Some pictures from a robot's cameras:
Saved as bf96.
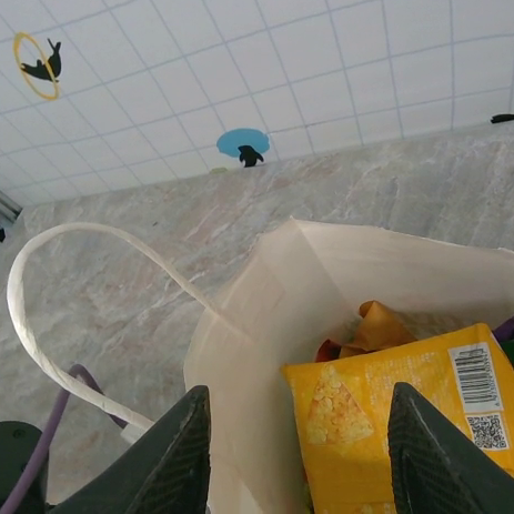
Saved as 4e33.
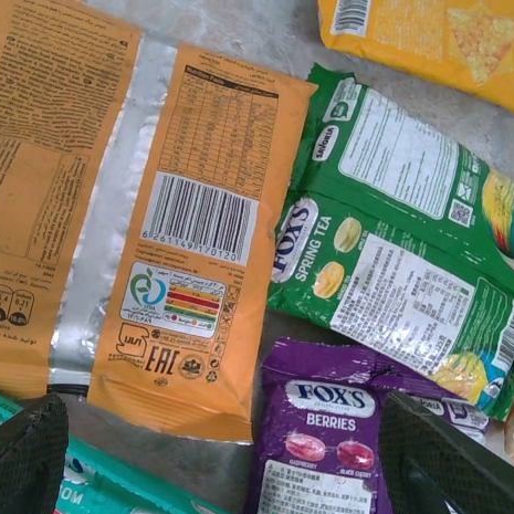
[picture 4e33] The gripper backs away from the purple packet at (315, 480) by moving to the left.
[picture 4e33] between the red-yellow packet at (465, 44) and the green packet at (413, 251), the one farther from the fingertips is the red-yellow packet.
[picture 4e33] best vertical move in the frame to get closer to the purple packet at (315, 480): down
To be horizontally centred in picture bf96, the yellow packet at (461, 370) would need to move left.
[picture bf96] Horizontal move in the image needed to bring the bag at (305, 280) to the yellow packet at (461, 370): right.
